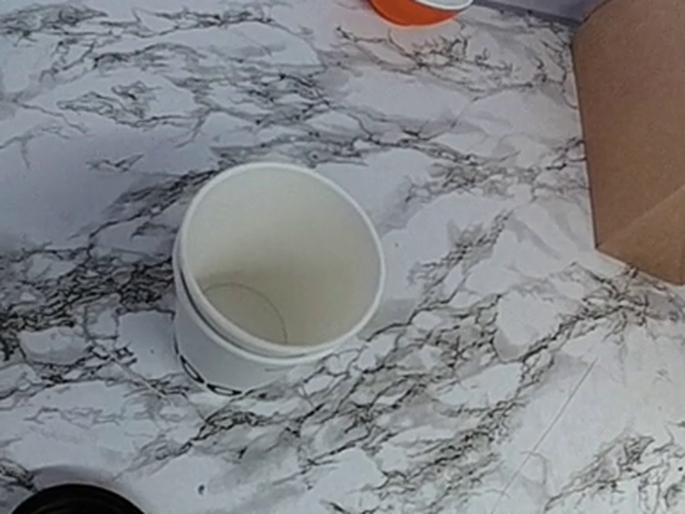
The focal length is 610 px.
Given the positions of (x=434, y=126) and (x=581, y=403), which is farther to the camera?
(x=434, y=126)

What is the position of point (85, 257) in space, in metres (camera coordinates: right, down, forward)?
(-0.156, -0.001, 0.346)

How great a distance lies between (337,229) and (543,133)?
0.36 metres

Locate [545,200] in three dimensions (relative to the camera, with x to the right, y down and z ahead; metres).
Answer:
(0.181, -0.052, 0.521)

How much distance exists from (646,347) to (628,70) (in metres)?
0.27

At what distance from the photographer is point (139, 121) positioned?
403 millimetres

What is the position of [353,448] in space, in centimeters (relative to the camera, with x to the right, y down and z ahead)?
(0.6, 11.5, 35.2)

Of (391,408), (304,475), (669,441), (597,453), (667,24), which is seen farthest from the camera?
(667,24)

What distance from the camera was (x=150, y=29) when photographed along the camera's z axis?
17.51 inches

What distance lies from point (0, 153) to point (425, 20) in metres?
0.38

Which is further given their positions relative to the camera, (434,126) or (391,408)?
(434,126)

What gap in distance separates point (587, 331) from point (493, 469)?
0.512ft

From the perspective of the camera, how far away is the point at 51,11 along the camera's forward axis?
16.46 inches

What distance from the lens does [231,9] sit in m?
0.49

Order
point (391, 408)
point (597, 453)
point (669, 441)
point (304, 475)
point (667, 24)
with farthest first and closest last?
point (667, 24) → point (669, 441) → point (597, 453) → point (391, 408) → point (304, 475)

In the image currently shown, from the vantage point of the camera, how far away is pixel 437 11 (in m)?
0.51

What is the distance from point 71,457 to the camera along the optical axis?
11.47 inches

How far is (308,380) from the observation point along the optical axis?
0.36 metres

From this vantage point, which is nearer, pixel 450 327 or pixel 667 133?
pixel 450 327

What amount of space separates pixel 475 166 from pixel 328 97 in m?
0.14

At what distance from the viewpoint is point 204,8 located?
18.77 inches

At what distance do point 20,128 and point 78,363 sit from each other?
0.553 feet

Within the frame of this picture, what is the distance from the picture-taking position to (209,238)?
272 millimetres
